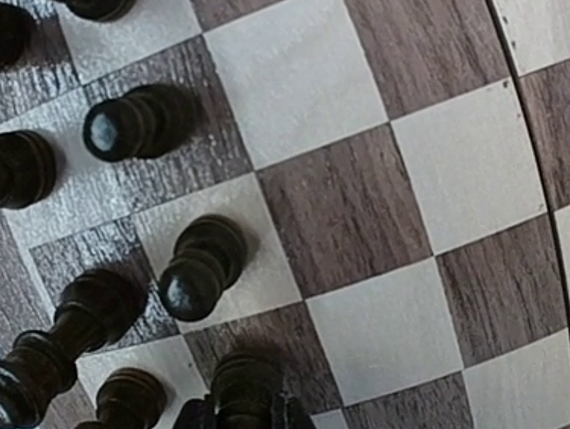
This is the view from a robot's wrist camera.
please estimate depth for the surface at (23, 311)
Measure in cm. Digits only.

12.0

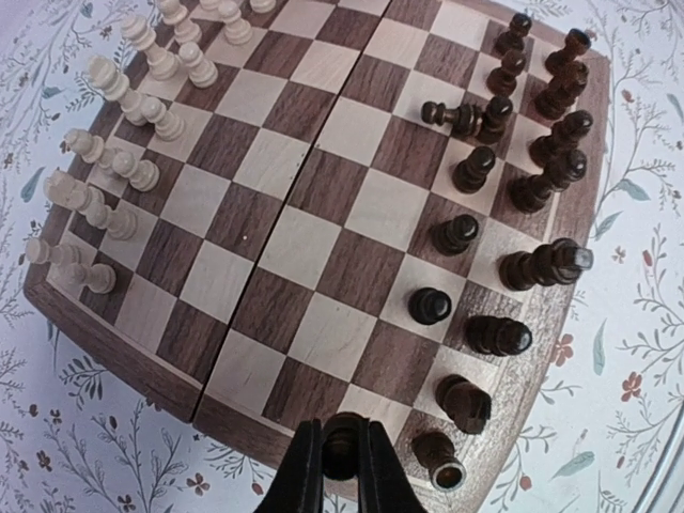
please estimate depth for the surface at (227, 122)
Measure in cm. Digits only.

17.3

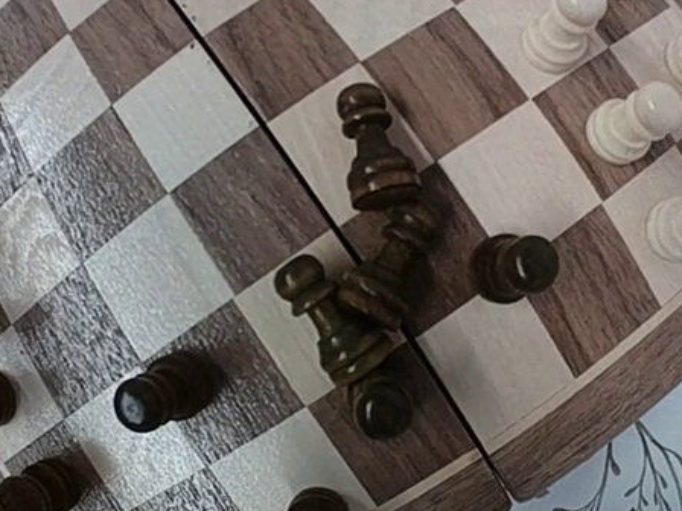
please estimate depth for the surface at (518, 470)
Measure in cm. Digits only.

11.2

